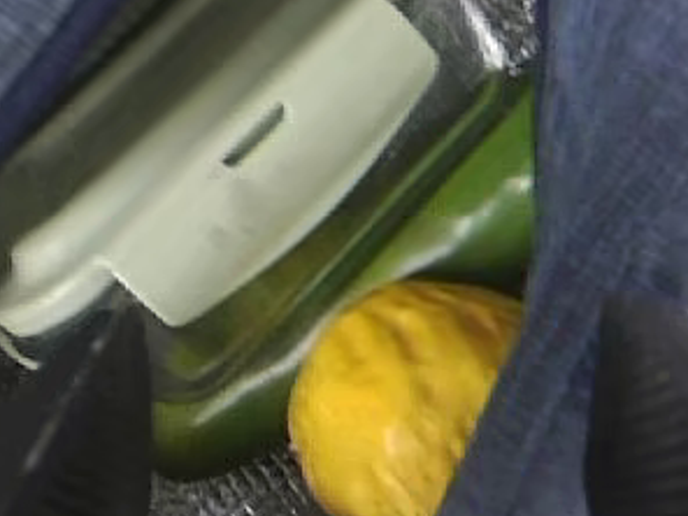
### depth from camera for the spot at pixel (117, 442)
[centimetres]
10.7 cm

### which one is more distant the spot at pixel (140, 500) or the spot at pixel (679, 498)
the spot at pixel (140, 500)

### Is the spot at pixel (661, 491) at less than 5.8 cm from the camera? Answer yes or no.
no

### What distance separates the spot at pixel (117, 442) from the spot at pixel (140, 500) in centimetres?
1.4 cm

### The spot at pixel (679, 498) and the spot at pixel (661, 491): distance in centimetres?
0.4 cm

